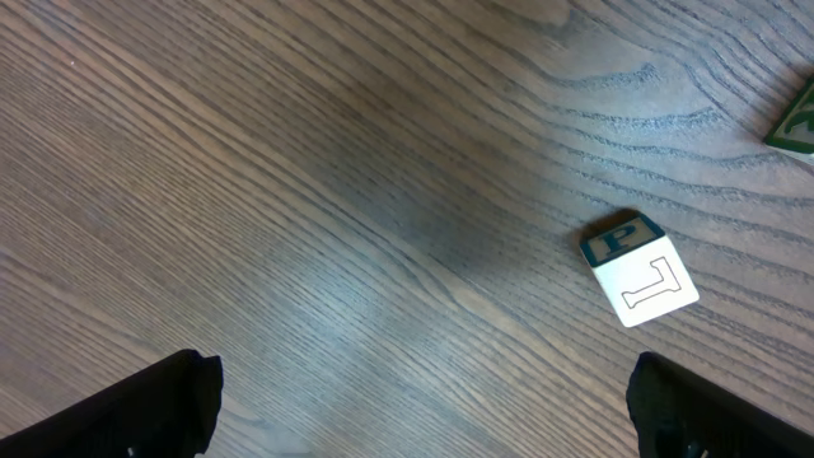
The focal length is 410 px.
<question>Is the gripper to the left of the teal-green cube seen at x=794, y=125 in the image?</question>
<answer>Yes</answer>
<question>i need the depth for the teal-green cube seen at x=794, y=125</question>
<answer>I'd say 14.7 centimeters.</answer>
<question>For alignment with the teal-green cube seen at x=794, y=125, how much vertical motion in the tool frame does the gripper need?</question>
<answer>Jog 4.1 centimeters up.</answer>
